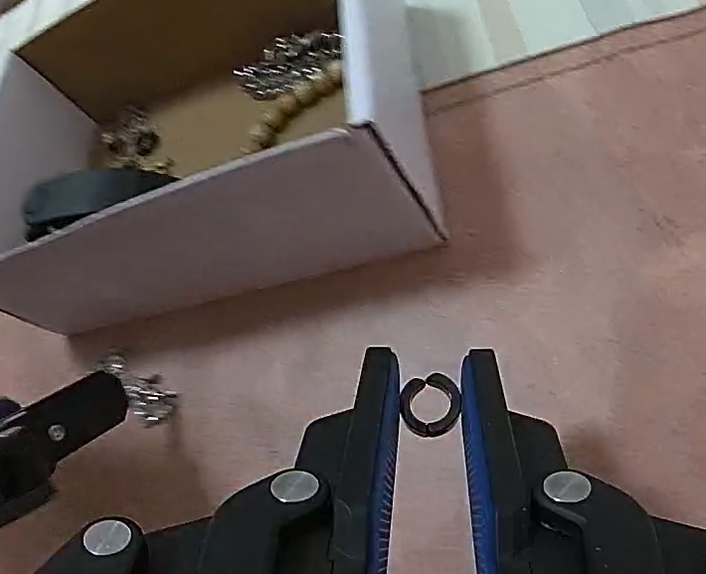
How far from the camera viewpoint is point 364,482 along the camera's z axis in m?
0.085

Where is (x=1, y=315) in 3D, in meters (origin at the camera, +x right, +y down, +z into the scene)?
(-0.186, 0.020, 0.287)

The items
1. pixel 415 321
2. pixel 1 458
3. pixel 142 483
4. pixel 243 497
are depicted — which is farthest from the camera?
pixel 142 483

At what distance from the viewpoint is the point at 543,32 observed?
0.214 metres

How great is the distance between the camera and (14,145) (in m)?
0.242

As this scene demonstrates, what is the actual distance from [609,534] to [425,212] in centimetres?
12.5

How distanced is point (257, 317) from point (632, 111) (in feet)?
0.497

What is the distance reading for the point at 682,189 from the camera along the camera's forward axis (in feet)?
0.567

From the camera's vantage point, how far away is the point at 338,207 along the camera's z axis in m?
0.173

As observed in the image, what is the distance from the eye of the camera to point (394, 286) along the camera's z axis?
0.203 m

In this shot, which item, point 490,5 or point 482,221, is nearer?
point 482,221

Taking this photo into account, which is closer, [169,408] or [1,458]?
[1,458]

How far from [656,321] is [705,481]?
50mm

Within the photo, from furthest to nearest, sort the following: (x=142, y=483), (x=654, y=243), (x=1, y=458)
(x=142, y=483) → (x=654, y=243) → (x=1, y=458)

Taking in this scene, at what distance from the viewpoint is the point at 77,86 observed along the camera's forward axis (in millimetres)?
271

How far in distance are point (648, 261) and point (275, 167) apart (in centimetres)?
11.3

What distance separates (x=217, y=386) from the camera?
218 millimetres

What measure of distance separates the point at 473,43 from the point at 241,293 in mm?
133

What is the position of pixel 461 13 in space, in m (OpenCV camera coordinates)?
(0.044, -0.113, 0.234)

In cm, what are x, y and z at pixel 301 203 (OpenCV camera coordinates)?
(-1.4, -2.3, 16.9)

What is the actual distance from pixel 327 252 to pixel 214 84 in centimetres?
12.7

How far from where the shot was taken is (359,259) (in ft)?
0.675

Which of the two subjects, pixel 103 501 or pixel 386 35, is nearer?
pixel 386 35
